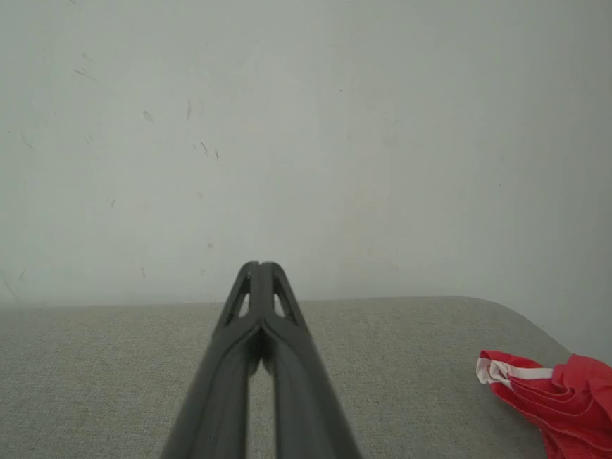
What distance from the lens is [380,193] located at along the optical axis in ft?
1.893

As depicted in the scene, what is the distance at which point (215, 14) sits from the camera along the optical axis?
0.448 m

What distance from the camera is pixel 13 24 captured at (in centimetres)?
41.7

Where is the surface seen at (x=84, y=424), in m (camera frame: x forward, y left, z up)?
(0.268, 0.185, -0.164)

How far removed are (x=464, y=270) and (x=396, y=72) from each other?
0.357 meters

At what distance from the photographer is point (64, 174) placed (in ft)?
1.649

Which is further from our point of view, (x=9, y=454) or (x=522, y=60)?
(x=522, y=60)

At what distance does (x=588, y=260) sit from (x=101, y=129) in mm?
830

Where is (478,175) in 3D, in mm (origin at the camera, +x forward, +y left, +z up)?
(577, -266, 84)

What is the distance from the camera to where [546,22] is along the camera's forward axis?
1.662 feet

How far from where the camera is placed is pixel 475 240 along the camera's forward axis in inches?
24.55

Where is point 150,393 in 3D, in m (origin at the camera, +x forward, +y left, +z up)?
(0.306, 0.144, -0.152)

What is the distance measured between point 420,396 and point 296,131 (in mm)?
371

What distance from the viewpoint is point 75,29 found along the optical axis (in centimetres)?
42.9

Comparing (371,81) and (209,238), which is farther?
(209,238)

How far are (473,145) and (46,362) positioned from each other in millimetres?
632

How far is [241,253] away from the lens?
596mm

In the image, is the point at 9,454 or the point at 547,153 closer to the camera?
the point at 9,454

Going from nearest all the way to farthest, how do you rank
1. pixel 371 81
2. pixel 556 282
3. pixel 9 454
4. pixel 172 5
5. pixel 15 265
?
pixel 9 454
pixel 172 5
pixel 371 81
pixel 15 265
pixel 556 282

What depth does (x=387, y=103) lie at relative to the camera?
20.52 inches

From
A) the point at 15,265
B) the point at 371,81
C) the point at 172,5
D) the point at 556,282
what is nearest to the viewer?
the point at 172,5

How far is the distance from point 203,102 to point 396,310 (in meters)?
0.393

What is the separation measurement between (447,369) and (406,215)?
0.283 meters
